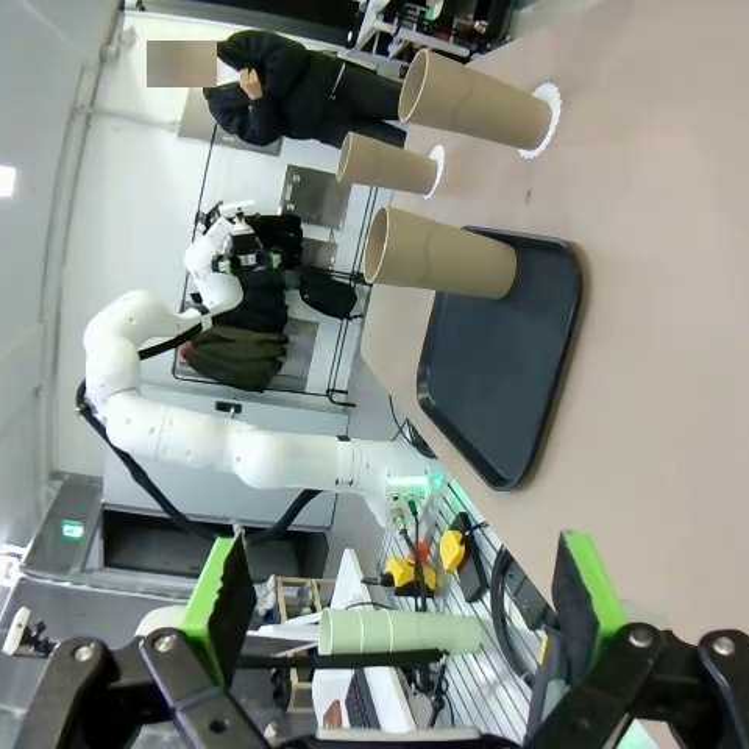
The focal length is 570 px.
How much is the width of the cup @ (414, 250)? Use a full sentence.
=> The width of the cup @ (414, 250) is 7.1 centimetres.
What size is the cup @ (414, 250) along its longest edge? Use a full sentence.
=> Judging from the image, the cup @ (414, 250) is about 17.1 centimetres long.
